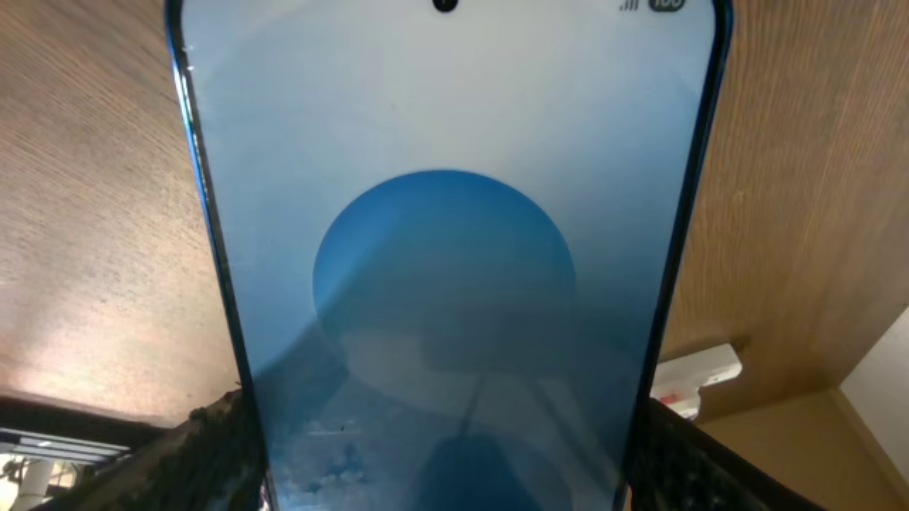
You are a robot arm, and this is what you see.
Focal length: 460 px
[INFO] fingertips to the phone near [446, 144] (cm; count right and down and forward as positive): 0, -6, 0
